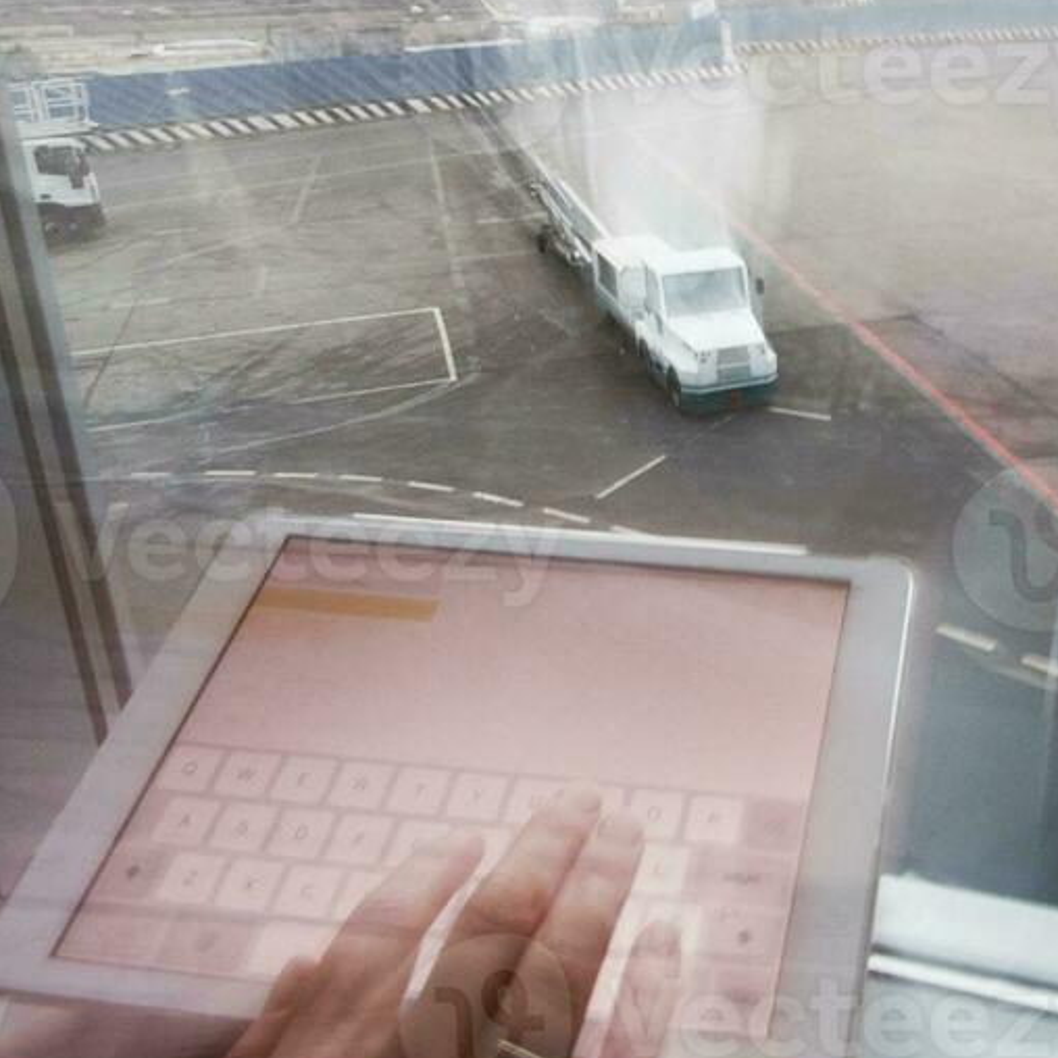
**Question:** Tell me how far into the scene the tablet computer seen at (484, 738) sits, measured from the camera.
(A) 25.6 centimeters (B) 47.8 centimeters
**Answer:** B

